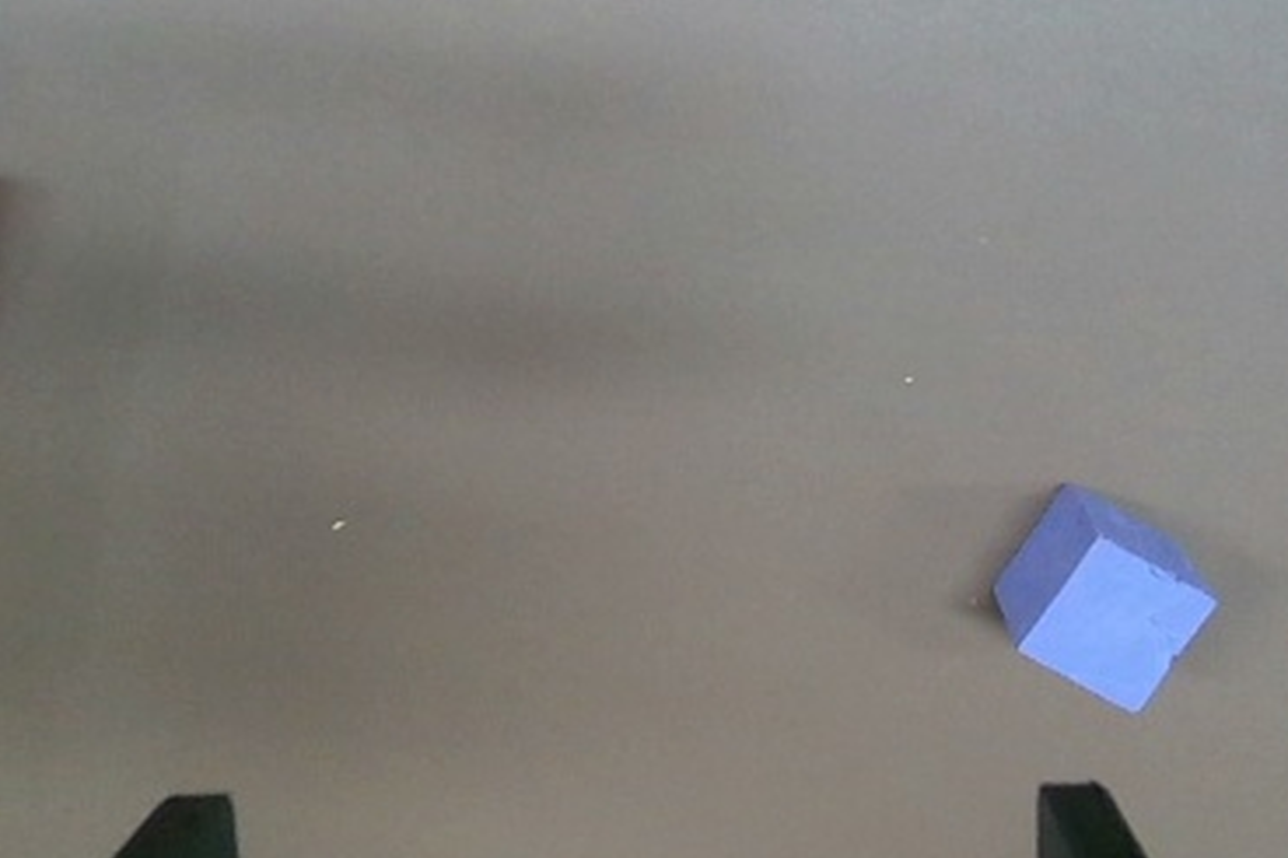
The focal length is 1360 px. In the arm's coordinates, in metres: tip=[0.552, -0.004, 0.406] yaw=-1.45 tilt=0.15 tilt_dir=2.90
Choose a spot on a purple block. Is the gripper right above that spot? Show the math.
Purple block: at (1100, 600)
Spot straight below the gripper: (747, 208)
Offset right in the picture ≈ 0.142 m
Offset up in the picture ≈ -0.149 m
Picture right, in the arm's axes = (cos(yaw), sin(yaw)) = (cos(-1.45), sin(-1.45)) = (0.121, -0.993)
Picture up, in the arm's axes = (-sin(yaw), cos(yaw)) = (0.993, 0.121)
Move = offset right × picture right + offset up × picture up = 0.142 × (0.121, -0.993) + (-0.149) × (0.993, 0.121) = (-0.131, -0.159) m
Goal = tip + move = (0.552, -0.004) + (-0.131, -0.159) = (0.421, -0.163) m
Distance to move = √((-0.131)² + (-0.159)²) = 0.206 m
Lined up (within 0.02 m)? 0.206 ≥ 0.02, so no
